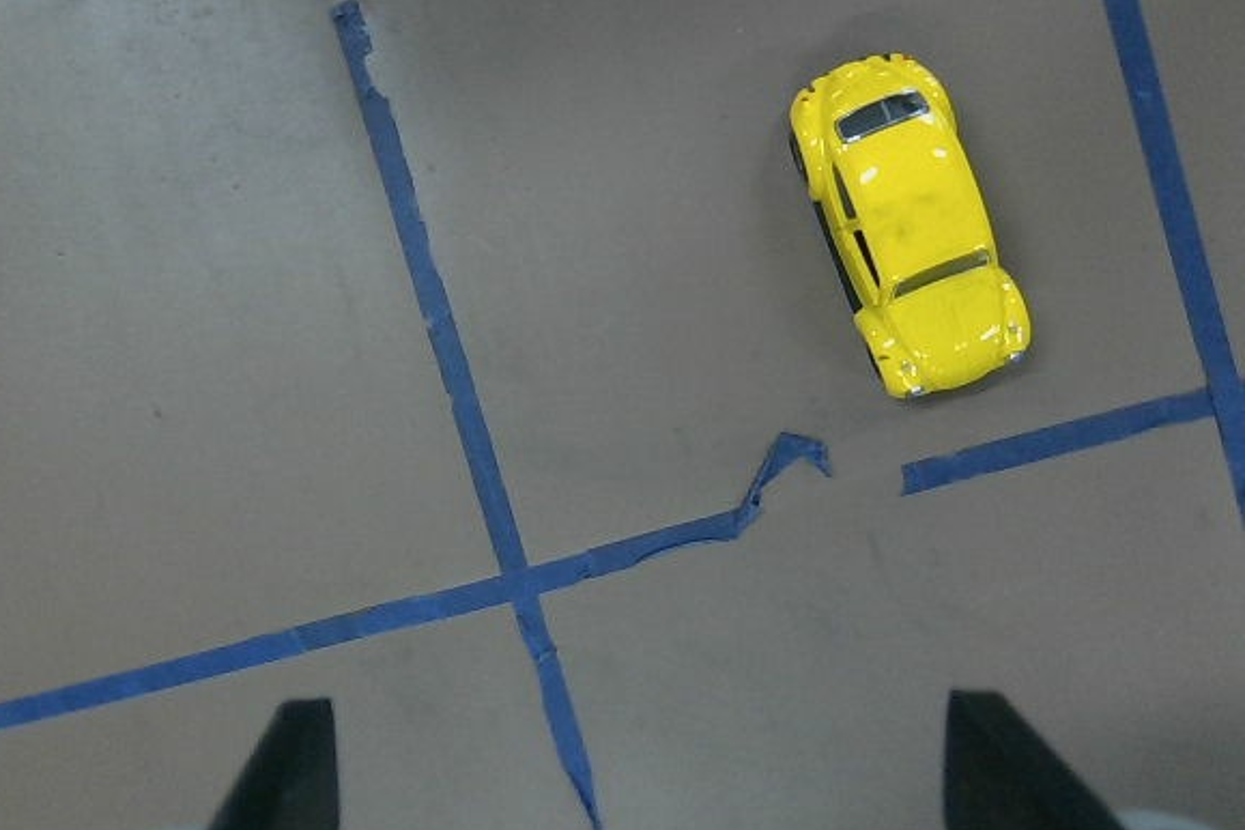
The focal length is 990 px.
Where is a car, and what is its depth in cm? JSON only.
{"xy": [940, 317], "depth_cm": 30.2}
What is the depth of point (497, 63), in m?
0.335
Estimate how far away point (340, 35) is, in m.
0.341
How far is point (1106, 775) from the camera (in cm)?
33.3
